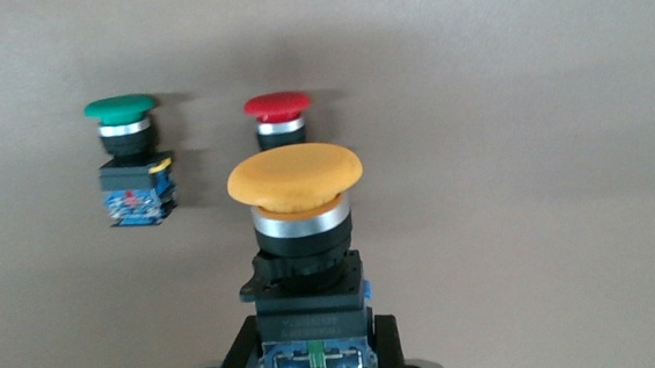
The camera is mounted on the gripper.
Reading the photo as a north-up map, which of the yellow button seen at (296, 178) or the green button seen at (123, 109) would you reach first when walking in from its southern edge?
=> The yellow button.
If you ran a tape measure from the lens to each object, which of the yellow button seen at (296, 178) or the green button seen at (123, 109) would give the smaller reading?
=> The yellow button.
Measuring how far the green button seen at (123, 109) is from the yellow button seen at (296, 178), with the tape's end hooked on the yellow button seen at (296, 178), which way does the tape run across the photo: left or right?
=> Left.
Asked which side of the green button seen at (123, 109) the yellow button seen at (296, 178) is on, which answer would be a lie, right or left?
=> Left.
